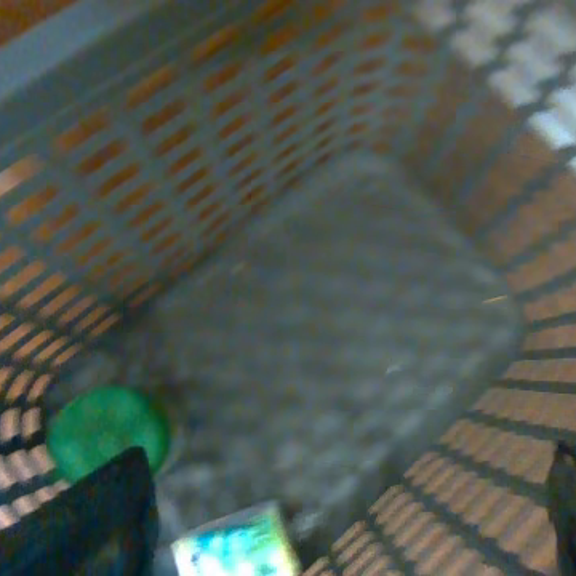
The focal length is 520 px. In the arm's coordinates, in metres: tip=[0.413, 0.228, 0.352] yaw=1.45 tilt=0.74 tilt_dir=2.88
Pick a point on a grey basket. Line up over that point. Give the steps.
Grey basket: at (60, 175)
Where the gripper would land: (297, 444)
Offset right in the image ≈ -0.116 m
Offset up in the image ≈ 0.116 m
Image right, in the arm's axes = (cos(yaw), sin(yaw)) = (cos(1.45), sin(1.45)) = (0.121, 0.993)
Image up, in the arm's axes = (-sin(yaw), cos(yaw)) = (-0.993, 0.121)
Move = offset right × image right + offset up × image up = -0.116 × (0.121, 0.993) + 0.116 × (-0.993, 0.121) = (-0.129, -0.101) m
New position = tip + move = (0.413, 0.228) + (-0.129, -0.101) = (0.284, 0.127) m
Length of the move = √((-0.129)² + (-0.101)²) = 0.164 m
Lined up to begin with (within 0.02 m)? 0.164 ≥ 0.02, so no
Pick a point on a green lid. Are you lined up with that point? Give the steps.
Green lid: at (109, 421)
Where the gripper would land: (297, 444)
Offset right in the image ≈ -0.116 m
Offset up in the image ≈ 0.013 m
Image right, in the arm's axes = (cos(yaw), sin(yaw)) = (cos(1.45), sin(1.45)) = (0.121, 0.993)
Image up, in the arm's axes = (-sin(yaw), cos(yaw)) = (-0.993, 0.121)
Move = offset right × image right + offset up × image up = -0.116 × (0.121, 0.993) + 0.013 × (-0.993, 0.121) = (-0.027, -0.114) m
New position = tip + move = (0.413, 0.228) + (-0.027, -0.114) = (0.386, 0.114) m
Length of the move = √((-0.027)² + (-0.114)²) = 0.117 m
Lined up (within 0.02 m)? 0.117 ≥ 0.02, so no
